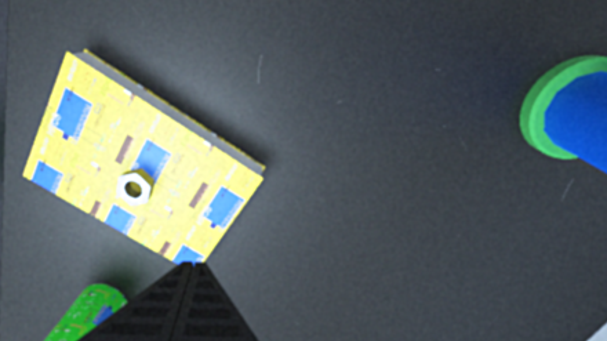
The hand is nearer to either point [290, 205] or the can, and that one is point [290, 205].
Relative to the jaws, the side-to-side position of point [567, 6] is 29.2 cm right.
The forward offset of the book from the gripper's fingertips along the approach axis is 24.6 cm.
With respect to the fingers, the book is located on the left.
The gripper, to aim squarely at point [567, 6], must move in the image up.
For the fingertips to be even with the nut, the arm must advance 23.9 cm.
